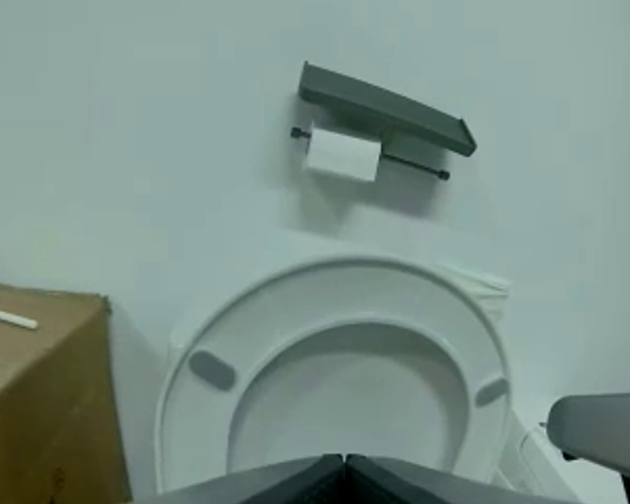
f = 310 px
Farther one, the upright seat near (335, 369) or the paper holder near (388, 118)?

The paper holder.

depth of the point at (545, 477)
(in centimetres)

43.2 centimetres.

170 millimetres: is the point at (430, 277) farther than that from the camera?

Yes.

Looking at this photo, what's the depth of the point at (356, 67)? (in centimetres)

50.0 centimetres.

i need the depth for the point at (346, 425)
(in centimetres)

27.1 centimetres.

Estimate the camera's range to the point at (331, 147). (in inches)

18.2 inches.

